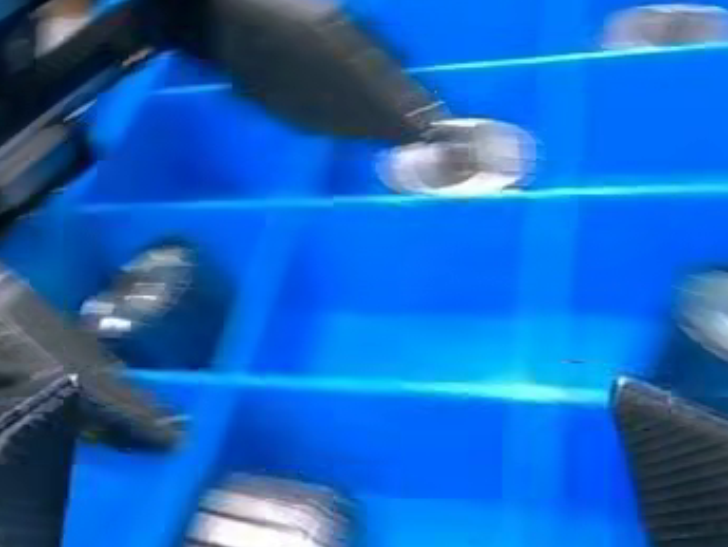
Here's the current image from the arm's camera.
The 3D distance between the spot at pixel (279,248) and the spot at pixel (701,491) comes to 111mm.
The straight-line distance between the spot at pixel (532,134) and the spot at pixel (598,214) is 40mm.
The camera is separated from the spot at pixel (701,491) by 87mm.
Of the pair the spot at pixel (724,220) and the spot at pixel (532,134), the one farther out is the spot at pixel (532,134).
